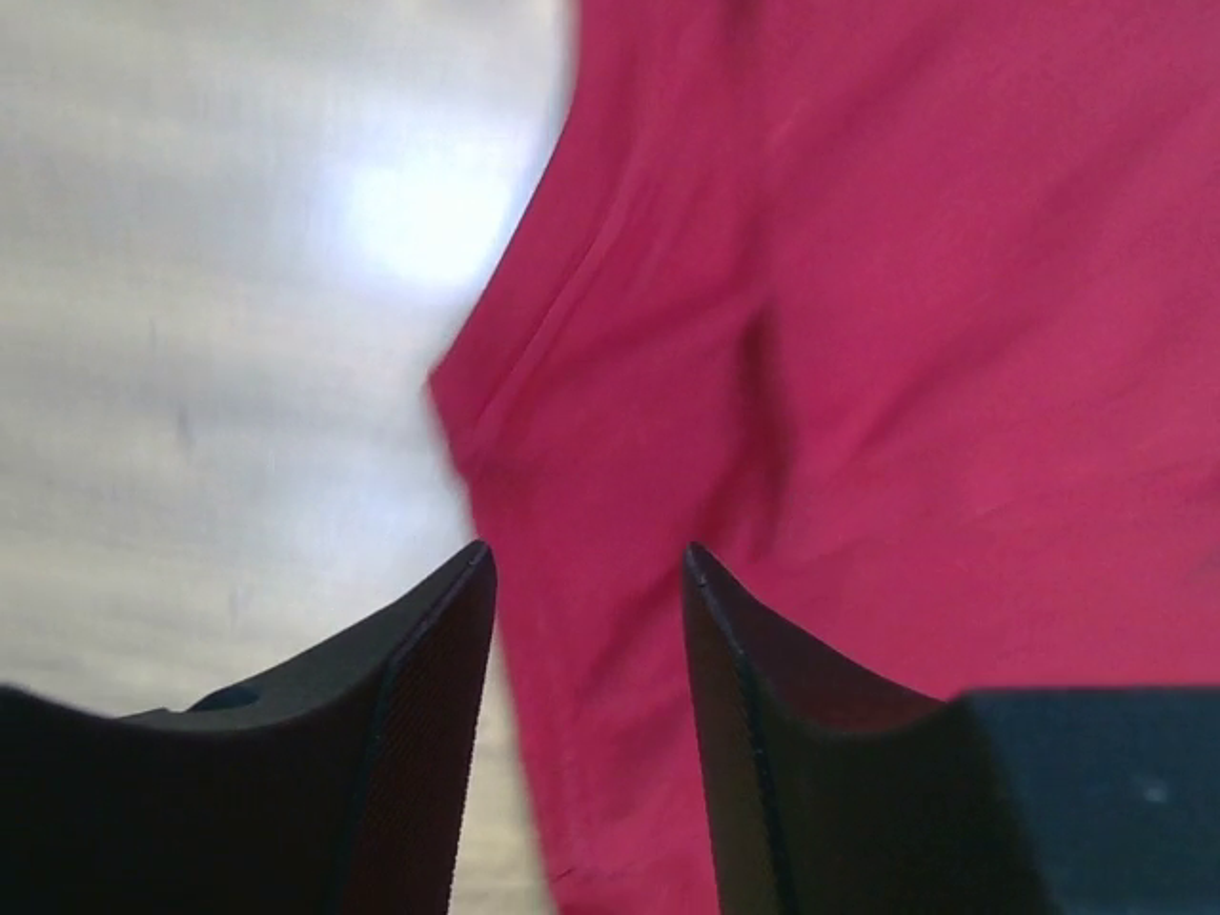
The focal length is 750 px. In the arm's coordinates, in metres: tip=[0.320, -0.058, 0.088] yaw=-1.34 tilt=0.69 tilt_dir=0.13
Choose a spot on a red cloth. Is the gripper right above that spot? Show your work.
Red cloth: pixel (849, 309)
Spot straight below the gripper: (573, 482)
Offset right in the picture ≈ 0.080 m
Offset up in the picture ≈ 0.050 m
Picture right, in the arm's axes = (cos(yaw), sin(yaw)) = (cos(-1.34), sin(-1.34)) = (0.229, -0.973)
Picture up, in the arm's axes = (-sin(yaw), cos(yaw)) = (0.973, 0.229)
Move = offset right * picture right + offset up * picture up = 0.080 * (0.229, -0.973) + 0.050 * (0.973, 0.229) = (0.067, -0.066) m
New position = tip + move = (0.320, -0.058) + (0.067, -0.066) = (0.387, -0.124) m
Distance to move = sqrt(0.067^2 + (-0.066)^2) = 0.094 m
Lined up (within 0.02 m)? 0.094 >= 0.02, so no
